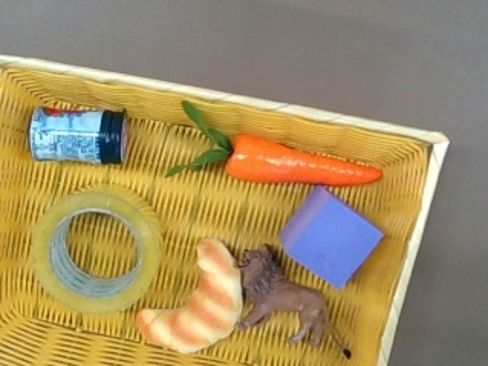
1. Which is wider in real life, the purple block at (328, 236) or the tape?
the tape
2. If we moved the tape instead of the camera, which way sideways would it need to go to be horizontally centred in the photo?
right
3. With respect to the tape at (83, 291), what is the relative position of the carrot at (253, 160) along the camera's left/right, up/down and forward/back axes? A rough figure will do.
6 inches right, 5 inches up and 1 inch back
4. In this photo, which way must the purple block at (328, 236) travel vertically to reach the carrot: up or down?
up
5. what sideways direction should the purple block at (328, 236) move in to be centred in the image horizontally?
left
